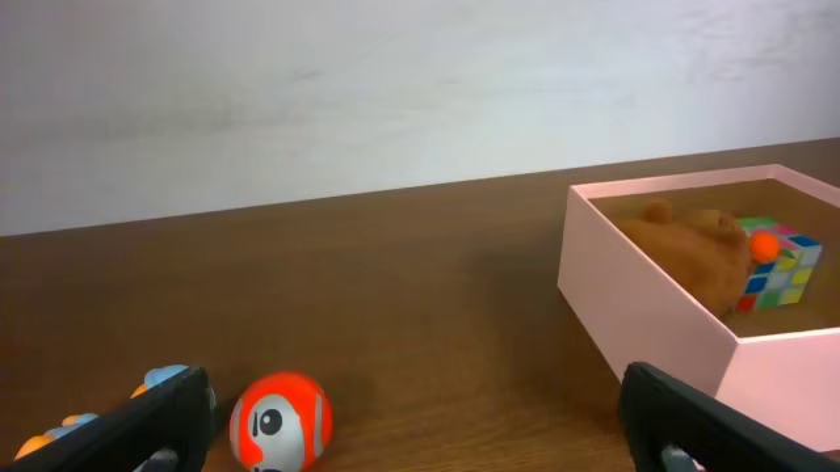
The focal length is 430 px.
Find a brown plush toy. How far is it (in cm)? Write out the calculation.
Position in the image: (692, 241)
Endpoints: (653, 201), (744, 286)
Apparent size = sqrt((744 - 653)^2 + (286 - 201)^2) = 125 px
True size: about 8.8 cm
Depth = focal length * true size / apparent size = 430 * 8.8 / 125 = 30.3 cm
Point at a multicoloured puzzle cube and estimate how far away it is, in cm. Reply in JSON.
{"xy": [777, 282], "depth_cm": 33.4}
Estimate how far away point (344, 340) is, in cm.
35.8
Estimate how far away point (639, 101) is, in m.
0.627
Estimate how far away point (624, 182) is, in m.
0.348
